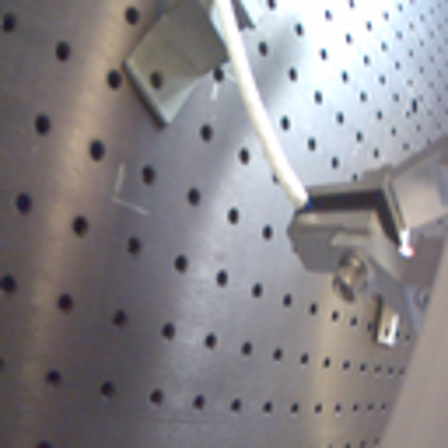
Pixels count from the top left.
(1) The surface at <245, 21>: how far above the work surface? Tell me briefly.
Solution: Relative to the work surface, the height of the surface at <245, 21> is 24 millimeters.
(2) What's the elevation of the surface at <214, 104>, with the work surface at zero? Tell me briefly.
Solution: The surface at <214, 104> is 0 millimeters above the work surface.
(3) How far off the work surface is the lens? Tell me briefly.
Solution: The camera is 149 millimeters above the work surface.
